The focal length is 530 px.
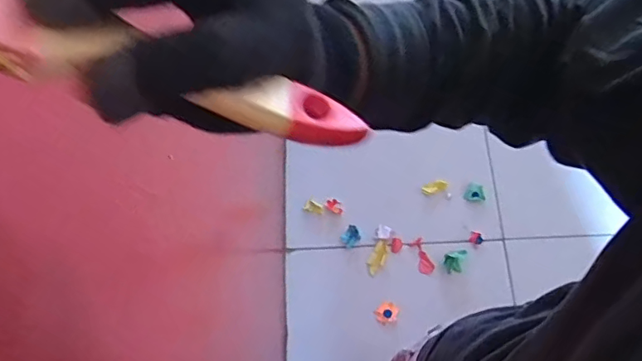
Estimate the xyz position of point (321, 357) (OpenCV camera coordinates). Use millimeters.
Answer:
(1, 457, 1370)

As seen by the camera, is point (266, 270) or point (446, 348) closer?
point (446, 348)

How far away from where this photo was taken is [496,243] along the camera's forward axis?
1416 millimetres

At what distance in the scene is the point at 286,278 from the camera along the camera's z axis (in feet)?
4.68

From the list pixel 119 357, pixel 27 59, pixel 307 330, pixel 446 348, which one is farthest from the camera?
pixel 307 330

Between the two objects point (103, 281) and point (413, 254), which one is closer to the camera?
point (103, 281)

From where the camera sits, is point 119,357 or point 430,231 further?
point 430,231

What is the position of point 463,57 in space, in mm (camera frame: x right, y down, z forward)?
(82, -71, 308)

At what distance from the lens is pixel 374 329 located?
1375 millimetres

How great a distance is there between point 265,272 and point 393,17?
3.880ft

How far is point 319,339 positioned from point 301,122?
126.7cm

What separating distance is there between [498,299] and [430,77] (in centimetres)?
117.1

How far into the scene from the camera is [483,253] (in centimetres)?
140.2

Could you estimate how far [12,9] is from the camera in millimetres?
162

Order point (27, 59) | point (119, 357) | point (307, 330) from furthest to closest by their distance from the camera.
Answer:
point (307, 330) > point (119, 357) > point (27, 59)

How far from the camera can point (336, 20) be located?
27.8cm

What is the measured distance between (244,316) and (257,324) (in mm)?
41

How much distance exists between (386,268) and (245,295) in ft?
1.23

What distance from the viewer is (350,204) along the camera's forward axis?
1491 millimetres

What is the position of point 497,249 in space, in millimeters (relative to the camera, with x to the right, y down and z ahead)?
(468, 184, 1410)

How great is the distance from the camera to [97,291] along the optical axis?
122.6 cm

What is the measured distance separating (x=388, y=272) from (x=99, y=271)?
2.331ft

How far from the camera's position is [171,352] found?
50.54 inches
